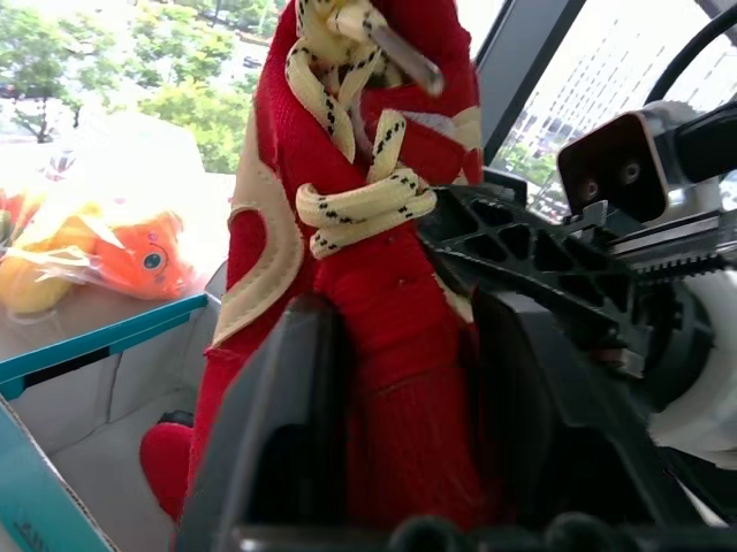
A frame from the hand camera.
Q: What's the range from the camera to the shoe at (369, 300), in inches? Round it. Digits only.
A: 3
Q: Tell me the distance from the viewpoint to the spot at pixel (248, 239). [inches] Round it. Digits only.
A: 4
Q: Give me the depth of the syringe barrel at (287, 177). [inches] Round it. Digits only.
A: not found
